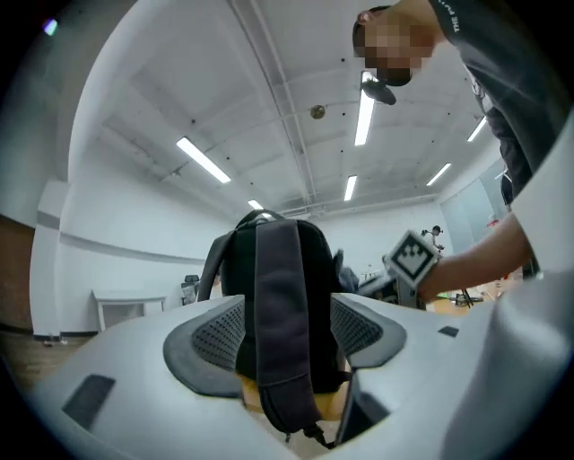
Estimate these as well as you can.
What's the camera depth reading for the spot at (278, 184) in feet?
12.7

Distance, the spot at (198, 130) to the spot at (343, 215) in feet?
16.1

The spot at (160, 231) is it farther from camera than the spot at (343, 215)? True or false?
False.

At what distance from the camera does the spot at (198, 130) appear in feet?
6.1

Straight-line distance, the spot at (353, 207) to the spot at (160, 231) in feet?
18.4

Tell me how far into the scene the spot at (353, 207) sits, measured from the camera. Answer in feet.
14.8

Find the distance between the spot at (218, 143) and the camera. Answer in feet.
6.8

